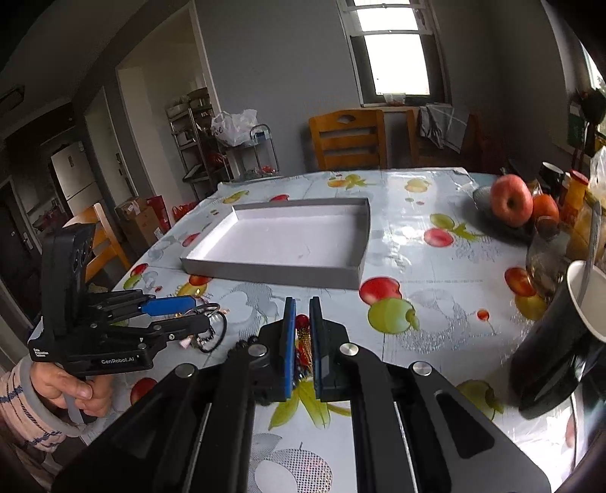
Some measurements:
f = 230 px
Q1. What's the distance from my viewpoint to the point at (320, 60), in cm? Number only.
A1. 99.2

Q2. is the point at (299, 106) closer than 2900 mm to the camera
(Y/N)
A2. Y.

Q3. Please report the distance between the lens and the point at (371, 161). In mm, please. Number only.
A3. 1193

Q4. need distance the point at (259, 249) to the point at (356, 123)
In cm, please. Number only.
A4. 106.4

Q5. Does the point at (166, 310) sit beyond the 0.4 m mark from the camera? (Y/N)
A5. N.

